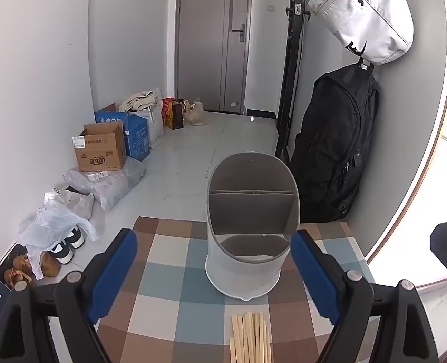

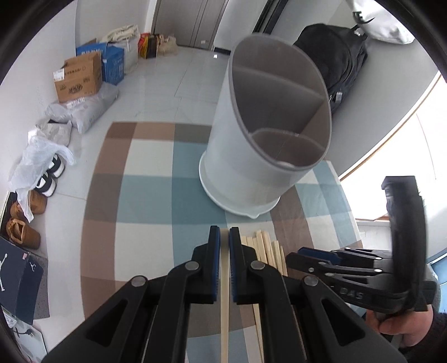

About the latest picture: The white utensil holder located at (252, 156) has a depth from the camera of 11.6 cm.
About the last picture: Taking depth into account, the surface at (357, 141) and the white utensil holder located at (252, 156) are 39.1 cm apart.
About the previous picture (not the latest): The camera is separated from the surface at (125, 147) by 104.7 cm.
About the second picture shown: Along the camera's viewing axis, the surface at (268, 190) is 14.8 cm out.
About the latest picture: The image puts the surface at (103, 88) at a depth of 64.3 cm.
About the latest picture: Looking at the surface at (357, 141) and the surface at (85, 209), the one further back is the surface at (357, 141).
